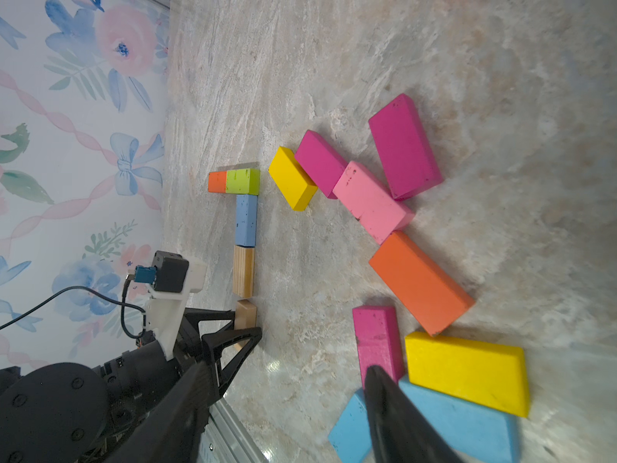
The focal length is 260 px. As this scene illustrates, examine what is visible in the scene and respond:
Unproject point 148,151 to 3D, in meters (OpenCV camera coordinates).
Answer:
(-0.421, -0.195, 0.652)

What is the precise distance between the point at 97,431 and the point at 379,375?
185mm

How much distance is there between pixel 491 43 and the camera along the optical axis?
0.16 metres

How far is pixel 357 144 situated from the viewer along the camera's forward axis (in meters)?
0.22

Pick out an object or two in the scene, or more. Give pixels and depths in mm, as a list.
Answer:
- magenta block (377, 341): 190 mm
- orange block (216, 181): 379 mm
- pink block (371, 200): 195 mm
- light blue block (460, 425): 154 mm
- green block (243, 181): 326 mm

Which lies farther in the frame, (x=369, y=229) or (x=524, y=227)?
(x=369, y=229)

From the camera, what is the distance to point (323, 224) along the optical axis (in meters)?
0.25

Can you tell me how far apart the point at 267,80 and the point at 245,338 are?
0.954 ft

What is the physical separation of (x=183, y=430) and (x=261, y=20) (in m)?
0.40

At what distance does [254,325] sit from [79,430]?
0.633 ft

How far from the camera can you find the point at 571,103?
0.14m

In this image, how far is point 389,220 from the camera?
18.6cm

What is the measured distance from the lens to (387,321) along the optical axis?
0.19m

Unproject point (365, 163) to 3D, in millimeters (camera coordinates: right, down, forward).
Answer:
(46, -52, 218)

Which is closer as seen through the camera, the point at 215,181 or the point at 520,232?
the point at 520,232

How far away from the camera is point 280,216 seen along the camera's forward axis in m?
0.30

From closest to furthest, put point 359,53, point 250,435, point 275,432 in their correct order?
point 359,53 < point 275,432 < point 250,435

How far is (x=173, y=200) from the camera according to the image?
55.8cm
